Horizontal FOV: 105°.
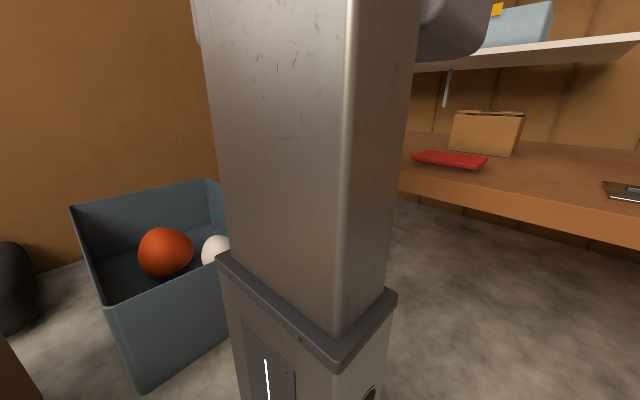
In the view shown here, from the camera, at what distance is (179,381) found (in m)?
0.897

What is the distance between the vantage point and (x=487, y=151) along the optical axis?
0.783 meters

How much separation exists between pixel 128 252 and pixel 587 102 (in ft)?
10.219

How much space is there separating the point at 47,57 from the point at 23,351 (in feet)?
4.504

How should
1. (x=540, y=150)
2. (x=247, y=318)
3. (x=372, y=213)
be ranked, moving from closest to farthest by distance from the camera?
(x=372, y=213) < (x=247, y=318) < (x=540, y=150)

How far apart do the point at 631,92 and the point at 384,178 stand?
222.8cm

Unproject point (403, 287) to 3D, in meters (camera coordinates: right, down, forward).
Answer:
(0.464, 0.486, 1.366)

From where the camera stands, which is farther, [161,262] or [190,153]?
[190,153]

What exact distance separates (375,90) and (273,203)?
12.8 cm

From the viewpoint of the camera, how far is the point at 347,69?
140 mm

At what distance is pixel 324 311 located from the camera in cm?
21.8

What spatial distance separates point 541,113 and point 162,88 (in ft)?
8.504

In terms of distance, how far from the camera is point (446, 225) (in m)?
2.060

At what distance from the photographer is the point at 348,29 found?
13.3cm

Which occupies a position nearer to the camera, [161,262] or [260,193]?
[260,193]

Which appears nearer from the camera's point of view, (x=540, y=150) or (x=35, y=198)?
(x=540, y=150)

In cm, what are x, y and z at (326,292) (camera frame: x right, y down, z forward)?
(0.6, 7.9, 20.9)

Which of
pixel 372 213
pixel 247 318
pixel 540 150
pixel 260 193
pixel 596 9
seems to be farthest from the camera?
pixel 596 9

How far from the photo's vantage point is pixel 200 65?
1.765 meters

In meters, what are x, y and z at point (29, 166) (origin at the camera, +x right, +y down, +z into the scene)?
(-1.534, -0.177, 1.298)

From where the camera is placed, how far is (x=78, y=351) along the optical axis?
3.277ft

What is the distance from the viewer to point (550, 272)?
1.503 metres

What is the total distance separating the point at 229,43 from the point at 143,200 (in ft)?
5.869
